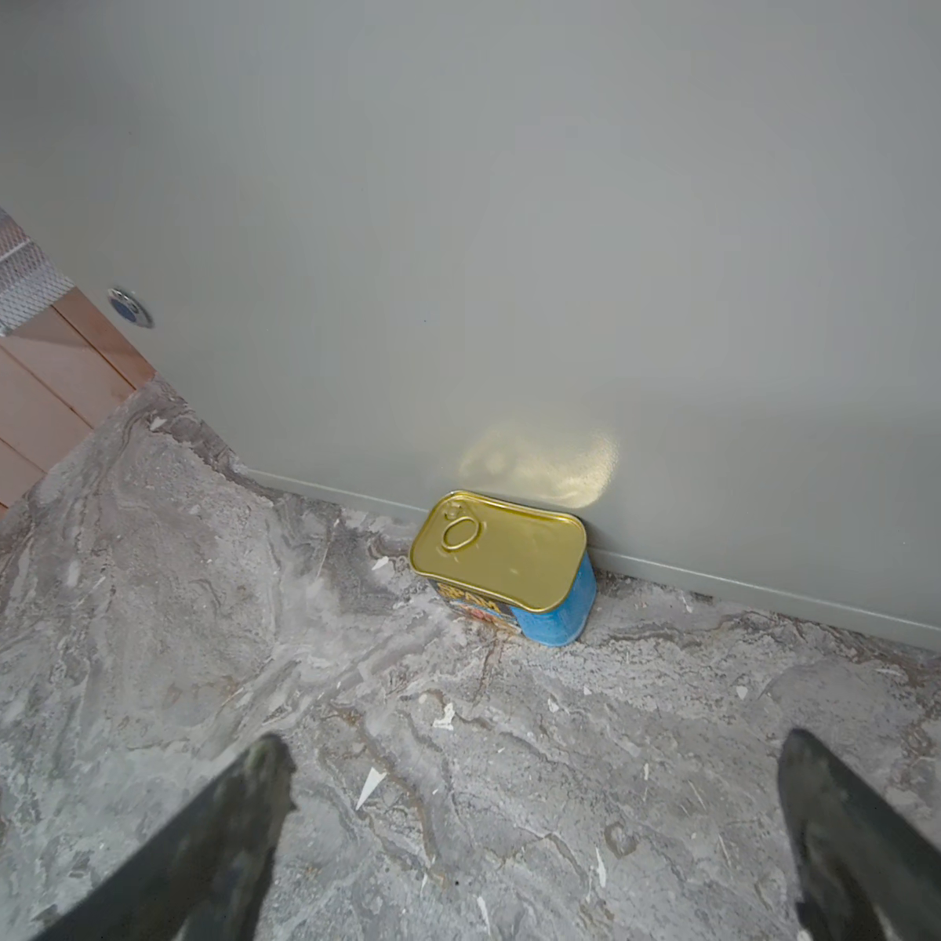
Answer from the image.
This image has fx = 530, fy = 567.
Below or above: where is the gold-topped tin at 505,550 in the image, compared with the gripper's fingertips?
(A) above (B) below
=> A
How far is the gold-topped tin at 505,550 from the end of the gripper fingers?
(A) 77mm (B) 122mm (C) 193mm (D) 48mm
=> C
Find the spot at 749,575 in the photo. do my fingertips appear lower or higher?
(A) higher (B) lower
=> B
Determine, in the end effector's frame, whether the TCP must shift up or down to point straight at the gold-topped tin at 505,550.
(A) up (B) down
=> B
